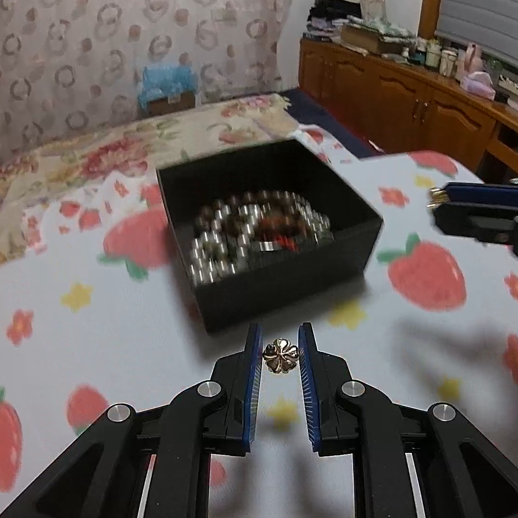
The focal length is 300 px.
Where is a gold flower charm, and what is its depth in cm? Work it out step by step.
Location: (280, 354)
Endpoints: (272, 341), (291, 370)
Size in the image = √((291 − 272)² + (370 − 341)²) = 35 px
Physical size ≈ 1.6 cm
Depth = focal length × physical size ÷ size in the image = 300 × 1.6 ÷ 35 = 13.7 cm
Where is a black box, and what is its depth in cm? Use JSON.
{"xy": [267, 225], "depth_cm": 21.2}
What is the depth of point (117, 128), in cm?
103.0
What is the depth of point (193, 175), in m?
0.235
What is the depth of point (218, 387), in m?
0.080
